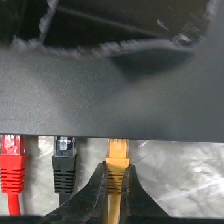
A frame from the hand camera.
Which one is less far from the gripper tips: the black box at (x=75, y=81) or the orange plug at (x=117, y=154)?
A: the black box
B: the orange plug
B
